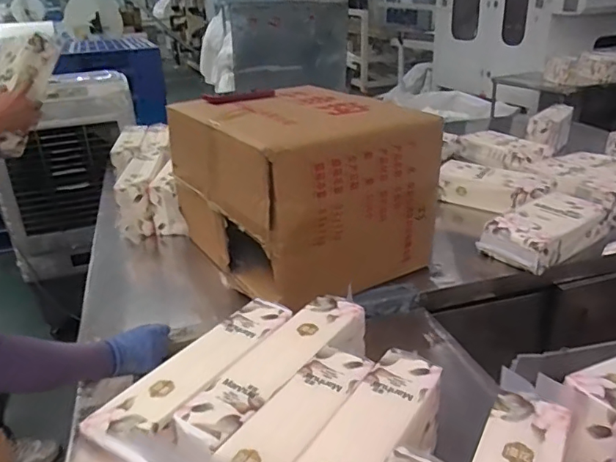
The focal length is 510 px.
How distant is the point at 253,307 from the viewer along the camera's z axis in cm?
84.8

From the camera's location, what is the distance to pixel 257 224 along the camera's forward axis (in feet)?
3.094

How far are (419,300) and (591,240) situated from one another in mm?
510

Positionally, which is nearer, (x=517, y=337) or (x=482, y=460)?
(x=482, y=460)

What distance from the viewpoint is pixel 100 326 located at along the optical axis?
141.3cm

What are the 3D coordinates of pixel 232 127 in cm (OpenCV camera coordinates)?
(-14.8, -20.4, 99.3)

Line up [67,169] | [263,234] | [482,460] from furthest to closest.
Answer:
[67,169] > [263,234] > [482,460]

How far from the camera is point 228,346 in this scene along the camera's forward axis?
2.488ft

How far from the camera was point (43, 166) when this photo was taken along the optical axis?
78.84 inches

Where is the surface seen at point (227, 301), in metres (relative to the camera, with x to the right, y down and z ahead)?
(-0.187, 0.165, 1.177)

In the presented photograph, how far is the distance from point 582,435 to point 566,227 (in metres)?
0.650

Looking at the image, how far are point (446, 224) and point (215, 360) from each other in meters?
0.982

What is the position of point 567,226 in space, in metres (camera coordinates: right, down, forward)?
(0.596, -0.009, 1.162)

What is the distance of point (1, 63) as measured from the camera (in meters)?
1.372

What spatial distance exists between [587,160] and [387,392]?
4.280ft

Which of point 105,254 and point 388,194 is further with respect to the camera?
point 105,254

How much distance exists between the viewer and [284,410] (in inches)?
25.37

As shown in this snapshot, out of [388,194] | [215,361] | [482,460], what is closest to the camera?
[482,460]

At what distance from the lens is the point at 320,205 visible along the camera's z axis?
37.21 inches

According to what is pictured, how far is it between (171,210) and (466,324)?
0.810 meters

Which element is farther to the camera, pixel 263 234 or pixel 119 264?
pixel 119 264

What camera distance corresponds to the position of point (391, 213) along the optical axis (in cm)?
105.3

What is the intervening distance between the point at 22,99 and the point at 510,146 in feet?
4.910
